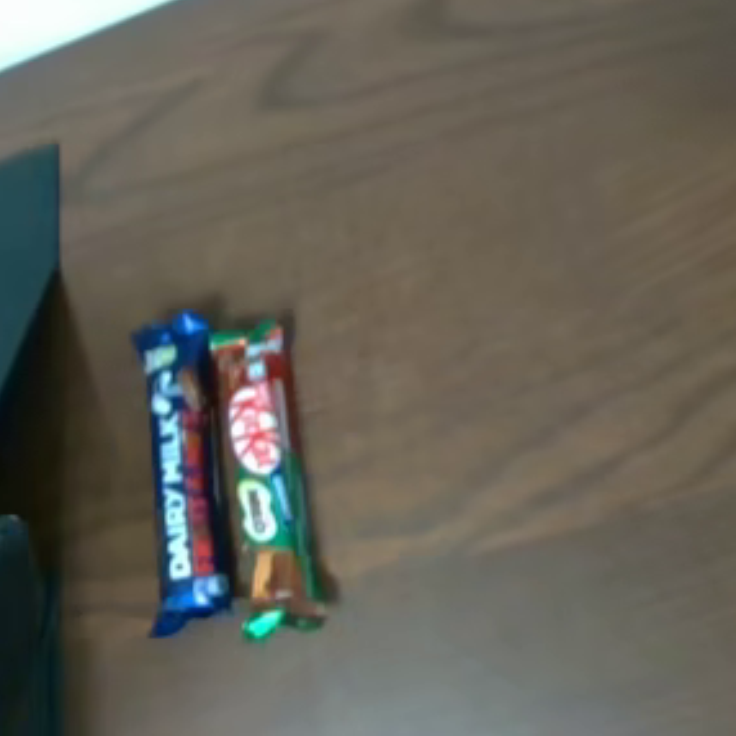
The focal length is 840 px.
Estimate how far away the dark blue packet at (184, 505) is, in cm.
39.1
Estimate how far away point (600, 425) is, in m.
0.358
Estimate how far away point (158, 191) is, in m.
0.466
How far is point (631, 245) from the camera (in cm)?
37.9
